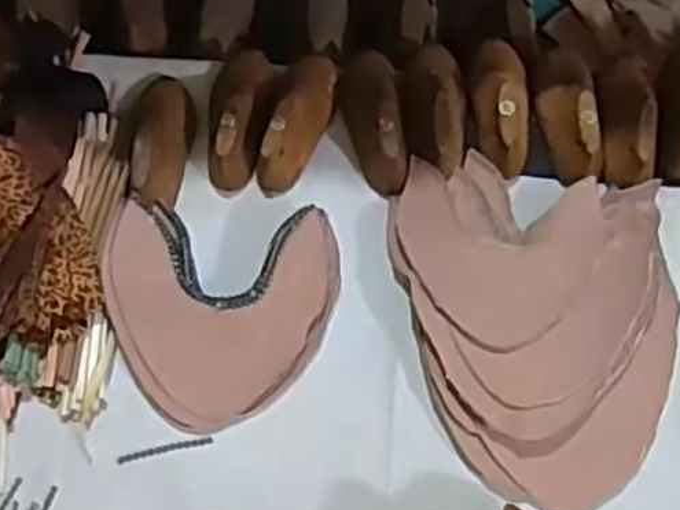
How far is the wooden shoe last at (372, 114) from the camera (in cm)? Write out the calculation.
Endpoints: (364, 49), (384, 198)
Physical span ≈ 12.8 cm
Apparent span = √((384 - 364)² + (198 - 49)²) = 150 px
Focal length ≈ 880 px
Distance from the camera = focal length × physical span / apparent span = 880 × 12.8 / 150 = 75.1 cm
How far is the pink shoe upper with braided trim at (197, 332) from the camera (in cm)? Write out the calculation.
Endpoints: (101, 282), (341, 282)
Physical span ≈ 18.5 cm
Apparent span = 341 - 101 = 240 px
Distance from the camera = focal length × physical span / apparent span = 880 × 18.5 / 240 = 67.8 cm
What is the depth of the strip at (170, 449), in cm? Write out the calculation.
Endpoints: (116, 460), (212, 438)
Physical span ≈ 7.4 cm
Apparent span = √((212 - 116)² + (460 - 438)²) = 98 px
Distance from the camera = focal length × physical span / apparent span = 880 × 7.4 / 98 = 66.4 cm
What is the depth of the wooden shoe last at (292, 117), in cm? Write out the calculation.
Endpoints: (324, 55), (270, 196)
Physical span ≈ 13.0 cm
Apparent span = √((324 - 270)² + (196 - 55)²) = 151 px
Distance from the camera = focal length × physical span / apparent span = 880 × 13.0 / 151 = 75.8 cm
